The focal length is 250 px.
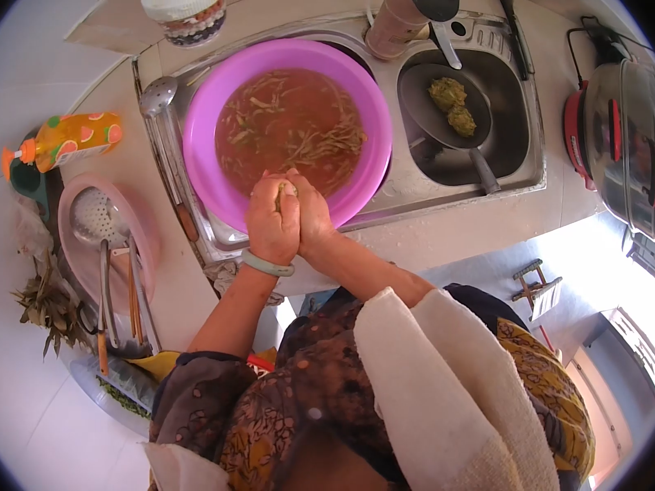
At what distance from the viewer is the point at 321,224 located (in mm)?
324

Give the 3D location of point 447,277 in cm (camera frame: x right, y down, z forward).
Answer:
(64.4, 17.2, 123.6)

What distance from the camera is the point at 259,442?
0.158 metres

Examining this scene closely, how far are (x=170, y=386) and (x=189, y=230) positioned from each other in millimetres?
299

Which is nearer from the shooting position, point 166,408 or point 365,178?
point 166,408

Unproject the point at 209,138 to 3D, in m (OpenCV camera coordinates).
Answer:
(-0.212, -0.195, 0.391)

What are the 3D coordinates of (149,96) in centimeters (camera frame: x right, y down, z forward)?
(-28.7, -24.2, 27.8)

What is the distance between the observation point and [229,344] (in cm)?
26.3

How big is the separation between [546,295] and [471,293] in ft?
4.154

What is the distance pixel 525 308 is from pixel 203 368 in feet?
6.039

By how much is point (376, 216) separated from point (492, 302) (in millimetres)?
246

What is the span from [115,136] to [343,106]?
1.416ft

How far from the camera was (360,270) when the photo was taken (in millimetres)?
318

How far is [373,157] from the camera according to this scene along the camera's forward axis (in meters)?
0.385

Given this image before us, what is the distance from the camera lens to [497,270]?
1.205 metres

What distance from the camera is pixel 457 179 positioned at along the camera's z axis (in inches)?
19.15

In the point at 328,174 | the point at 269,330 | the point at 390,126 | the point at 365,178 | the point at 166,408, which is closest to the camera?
the point at 166,408

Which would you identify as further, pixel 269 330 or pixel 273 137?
pixel 269 330

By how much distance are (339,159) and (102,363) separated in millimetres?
677

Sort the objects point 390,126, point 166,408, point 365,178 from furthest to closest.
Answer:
point 365,178
point 390,126
point 166,408

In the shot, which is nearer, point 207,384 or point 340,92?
point 207,384

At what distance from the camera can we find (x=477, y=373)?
0.124 m

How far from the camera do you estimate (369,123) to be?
1.242ft
